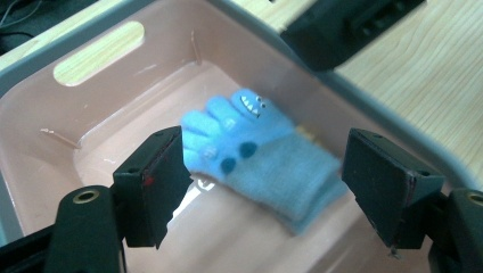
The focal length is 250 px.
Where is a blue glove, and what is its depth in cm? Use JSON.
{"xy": [259, 151], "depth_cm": 18.6}
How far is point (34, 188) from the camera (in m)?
0.164
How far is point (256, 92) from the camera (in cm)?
23.0
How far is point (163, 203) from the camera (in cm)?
7.9
